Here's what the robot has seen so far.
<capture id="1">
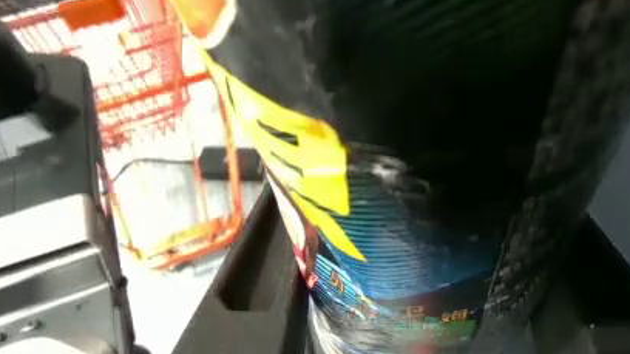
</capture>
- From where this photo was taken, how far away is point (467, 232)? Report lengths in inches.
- Around 2.5 inches
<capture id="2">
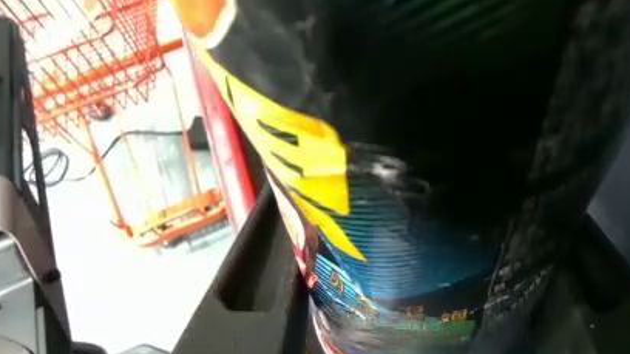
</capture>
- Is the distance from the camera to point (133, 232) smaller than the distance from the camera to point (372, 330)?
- No
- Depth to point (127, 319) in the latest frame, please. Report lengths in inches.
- Around 47.4 inches
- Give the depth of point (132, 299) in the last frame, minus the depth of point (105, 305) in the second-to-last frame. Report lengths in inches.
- 31.4 inches
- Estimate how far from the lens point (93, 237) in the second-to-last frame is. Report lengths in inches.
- Around 17.4 inches
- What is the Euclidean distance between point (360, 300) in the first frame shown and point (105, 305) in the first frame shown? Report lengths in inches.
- Around 15.6 inches
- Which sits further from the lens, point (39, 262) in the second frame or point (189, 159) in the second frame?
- Point (189, 159) in the second frame
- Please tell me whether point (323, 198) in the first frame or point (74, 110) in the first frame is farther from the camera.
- Point (74, 110) in the first frame
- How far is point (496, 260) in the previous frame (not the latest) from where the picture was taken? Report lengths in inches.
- Around 2.7 inches
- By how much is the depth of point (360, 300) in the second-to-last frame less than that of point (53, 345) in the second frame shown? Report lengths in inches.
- 11.1 inches
